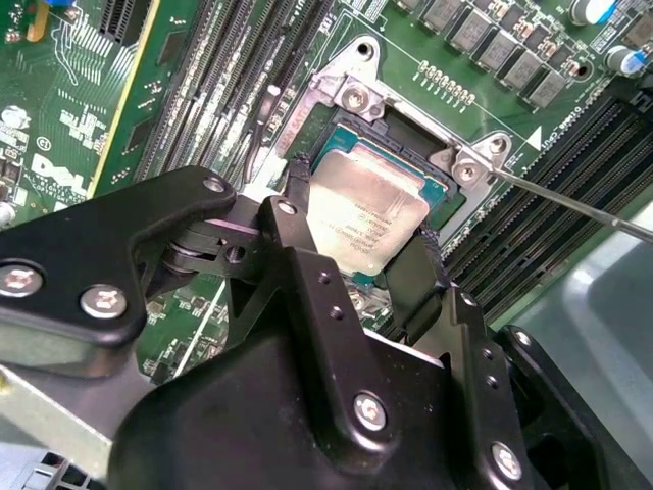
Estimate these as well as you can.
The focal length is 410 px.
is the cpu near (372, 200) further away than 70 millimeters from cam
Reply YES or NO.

YES

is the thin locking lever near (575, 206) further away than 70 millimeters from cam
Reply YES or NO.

YES

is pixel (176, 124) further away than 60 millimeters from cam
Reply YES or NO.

YES

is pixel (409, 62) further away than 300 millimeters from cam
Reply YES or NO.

NO

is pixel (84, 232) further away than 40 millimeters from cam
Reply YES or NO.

YES

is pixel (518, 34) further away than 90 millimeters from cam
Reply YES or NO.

YES

